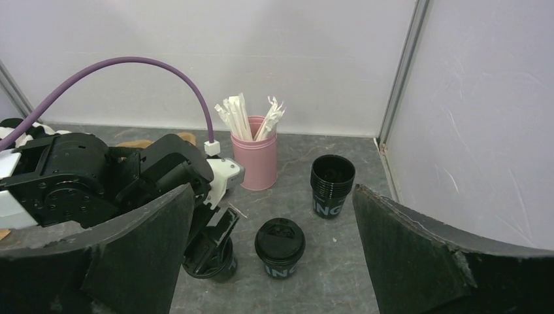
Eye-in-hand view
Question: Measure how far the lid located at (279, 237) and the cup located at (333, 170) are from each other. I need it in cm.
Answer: It comes to 20.9 cm.

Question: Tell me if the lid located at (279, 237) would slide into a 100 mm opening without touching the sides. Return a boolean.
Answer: true

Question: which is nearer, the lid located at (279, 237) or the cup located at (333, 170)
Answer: The lid, it seems.

